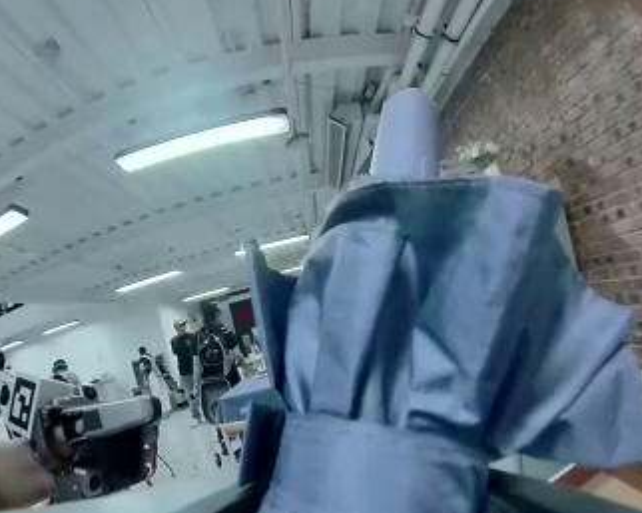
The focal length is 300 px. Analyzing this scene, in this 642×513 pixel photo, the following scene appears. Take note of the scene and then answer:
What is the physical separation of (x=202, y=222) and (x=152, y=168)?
1235mm

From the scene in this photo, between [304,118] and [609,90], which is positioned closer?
[609,90]

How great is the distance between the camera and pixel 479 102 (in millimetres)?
1692

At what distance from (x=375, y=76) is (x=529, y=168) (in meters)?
1.43

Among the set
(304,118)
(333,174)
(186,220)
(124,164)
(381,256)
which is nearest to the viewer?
(381,256)

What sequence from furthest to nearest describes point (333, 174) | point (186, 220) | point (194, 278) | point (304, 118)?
1. point (194, 278)
2. point (186, 220)
3. point (333, 174)
4. point (304, 118)

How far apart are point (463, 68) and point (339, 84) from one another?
92.5 centimetres

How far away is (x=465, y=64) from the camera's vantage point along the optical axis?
1.74 m

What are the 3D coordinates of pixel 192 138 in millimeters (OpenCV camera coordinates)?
(-846, -787, 1952)

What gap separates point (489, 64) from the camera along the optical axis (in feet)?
4.93

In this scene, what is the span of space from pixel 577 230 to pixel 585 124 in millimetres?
474

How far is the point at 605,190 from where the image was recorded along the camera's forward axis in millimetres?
923

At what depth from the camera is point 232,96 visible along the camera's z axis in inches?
85.47

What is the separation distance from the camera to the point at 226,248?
4.48 meters

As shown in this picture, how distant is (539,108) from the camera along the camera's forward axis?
1.22 meters

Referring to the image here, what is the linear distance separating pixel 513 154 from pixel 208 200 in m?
3.29

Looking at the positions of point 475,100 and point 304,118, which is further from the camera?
point 304,118

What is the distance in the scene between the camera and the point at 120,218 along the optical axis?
3426mm

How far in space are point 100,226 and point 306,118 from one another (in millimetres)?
2773

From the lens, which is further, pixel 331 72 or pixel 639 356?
pixel 331 72

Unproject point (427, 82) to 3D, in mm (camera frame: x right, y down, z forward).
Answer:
(638, -1137, 1786)

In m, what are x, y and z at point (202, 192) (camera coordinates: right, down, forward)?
(-1.366, -0.757, 3.486)

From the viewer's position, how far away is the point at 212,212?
146.20 inches
